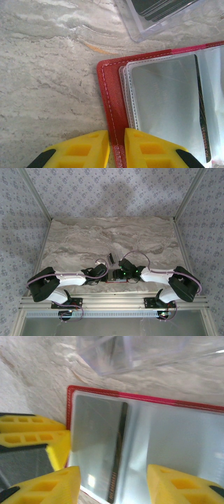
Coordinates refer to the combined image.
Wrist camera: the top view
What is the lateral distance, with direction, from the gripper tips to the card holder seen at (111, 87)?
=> Left by 0.003 m
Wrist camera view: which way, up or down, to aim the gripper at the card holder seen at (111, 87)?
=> Up
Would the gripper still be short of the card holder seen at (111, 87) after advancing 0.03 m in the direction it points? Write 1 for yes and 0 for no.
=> 0
